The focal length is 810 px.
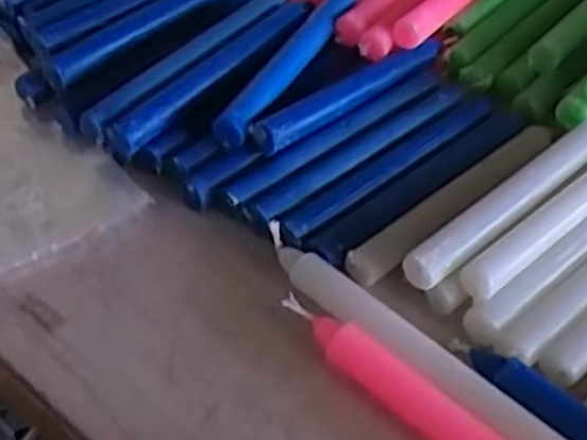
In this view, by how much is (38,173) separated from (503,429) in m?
0.328

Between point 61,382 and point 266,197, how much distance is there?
0.532ft

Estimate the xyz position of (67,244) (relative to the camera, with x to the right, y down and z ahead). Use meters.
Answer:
(-0.138, 0.015, 0.497)

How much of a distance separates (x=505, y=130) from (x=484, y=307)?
0.169 m

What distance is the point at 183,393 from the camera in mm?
430

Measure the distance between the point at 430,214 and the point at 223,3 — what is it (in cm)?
25.3

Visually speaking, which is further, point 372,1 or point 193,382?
point 372,1

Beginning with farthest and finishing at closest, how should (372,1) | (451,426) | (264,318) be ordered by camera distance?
1. (372,1)
2. (264,318)
3. (451,426)

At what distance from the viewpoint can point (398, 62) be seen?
601mm

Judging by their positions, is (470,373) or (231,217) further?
(231,217)

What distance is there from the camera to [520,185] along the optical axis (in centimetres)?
49.7

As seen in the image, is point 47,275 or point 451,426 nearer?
point 451,426

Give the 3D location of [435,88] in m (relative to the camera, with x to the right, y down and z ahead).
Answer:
(0.104, -0.096, 0.601)

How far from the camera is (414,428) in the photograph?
410 millimetres

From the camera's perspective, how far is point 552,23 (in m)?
0.649

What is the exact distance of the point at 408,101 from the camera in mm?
582

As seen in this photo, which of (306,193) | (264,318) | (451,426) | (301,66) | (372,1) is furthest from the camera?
(372,1)

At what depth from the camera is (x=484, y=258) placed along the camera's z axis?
460mm

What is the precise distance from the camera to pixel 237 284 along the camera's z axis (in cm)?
47.5

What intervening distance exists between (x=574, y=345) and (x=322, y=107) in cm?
22.7

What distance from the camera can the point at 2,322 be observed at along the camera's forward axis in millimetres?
462

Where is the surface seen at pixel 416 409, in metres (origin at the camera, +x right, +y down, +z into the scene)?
(0.063, 0.097, 0.412)

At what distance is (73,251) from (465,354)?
24.0 cm
